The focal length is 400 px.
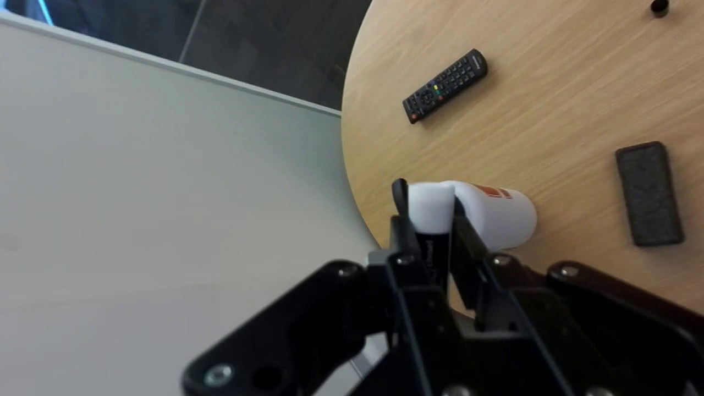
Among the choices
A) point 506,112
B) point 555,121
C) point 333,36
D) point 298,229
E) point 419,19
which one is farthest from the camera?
point 333,36

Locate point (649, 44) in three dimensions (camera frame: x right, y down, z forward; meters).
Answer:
(0.383, -0.200, 0.524)

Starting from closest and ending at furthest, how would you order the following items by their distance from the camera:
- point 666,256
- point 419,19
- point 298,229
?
point 666,256 → point 298,229 → point 419,19

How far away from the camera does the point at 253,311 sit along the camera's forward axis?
1.589ft

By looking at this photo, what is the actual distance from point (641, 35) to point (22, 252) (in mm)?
770

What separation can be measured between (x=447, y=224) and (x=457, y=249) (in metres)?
0.011

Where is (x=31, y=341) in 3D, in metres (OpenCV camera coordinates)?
(-0.266, 0.117, 0.332)

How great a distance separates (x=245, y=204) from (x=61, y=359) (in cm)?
37.3

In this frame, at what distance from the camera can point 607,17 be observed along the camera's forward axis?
0.555 m

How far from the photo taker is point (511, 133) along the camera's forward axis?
63.7 cm

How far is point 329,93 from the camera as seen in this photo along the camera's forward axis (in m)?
2.007

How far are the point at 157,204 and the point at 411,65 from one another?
1.647ft

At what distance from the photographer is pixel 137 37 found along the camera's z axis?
3.000 meters

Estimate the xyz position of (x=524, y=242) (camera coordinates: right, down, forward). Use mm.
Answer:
(259, 66, 616)

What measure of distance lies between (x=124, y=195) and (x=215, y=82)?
60.3 cm

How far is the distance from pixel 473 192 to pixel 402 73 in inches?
15.32

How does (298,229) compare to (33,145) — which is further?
(298,229)

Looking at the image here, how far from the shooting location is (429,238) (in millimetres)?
158

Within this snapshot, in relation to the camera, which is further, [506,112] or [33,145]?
[506,112]

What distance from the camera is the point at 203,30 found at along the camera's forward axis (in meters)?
2.702

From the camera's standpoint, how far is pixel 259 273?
0.558 metres

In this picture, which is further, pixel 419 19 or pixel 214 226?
pixel 419 19

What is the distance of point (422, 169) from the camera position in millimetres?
738
